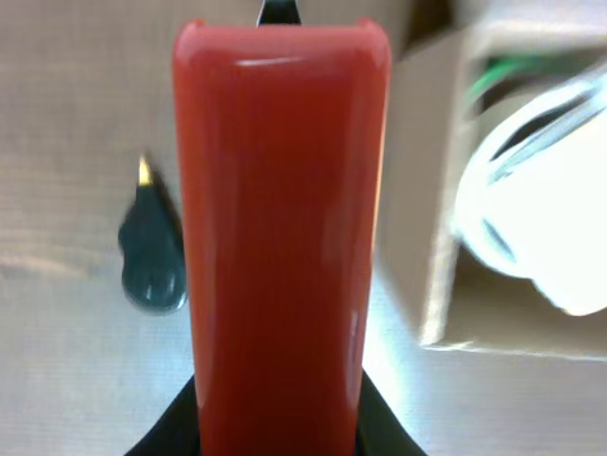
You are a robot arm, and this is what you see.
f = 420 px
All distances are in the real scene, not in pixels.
(1) Please give distance of the point at [598, 344] from the point at [166, 374].
Solution: Approx. 26.9 cm.
(2) Which one's further back, the point at [67, 266] or the point at [501, 439]?
Solution: The point at [501, 439].
(3) Hey, which is nearer the camera, the point at [40, 249] or the point at [479, 337]?
Solution: The point at [479, 337].
(4) what is distance between the point at [501, 439] and the point at [479, 337]
Solution: Approx. 19.2 cm.
(5) Tell which is farther away: the point at [598, 344] or the point at [77, 428].
Solution: The point at [77, 428].
